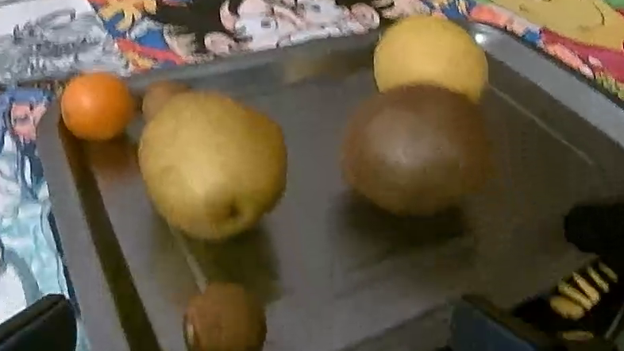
Input: Suppose the image were accidentally flipped top-to-bottom. On which side of centre would the small orange fruit seen at 97,103 then be, right or left?
Output: left
Input: Which side of the small orange fruit seen at 97,103 needs a block so the large yellow fruit seen at 423,49 can't slide sideways into it, left or right, from the camera's view?
Output: right
Input: Sorting the large yellow fruit seen at 423,49 and the brown fruit seen at 414,149 by pixel row counted from the top, smallest first, which ends up first in the list: the large yellow fruit seen at 423,49 or the brown fruit seen at 414,149?
Output: the large yellow fruit
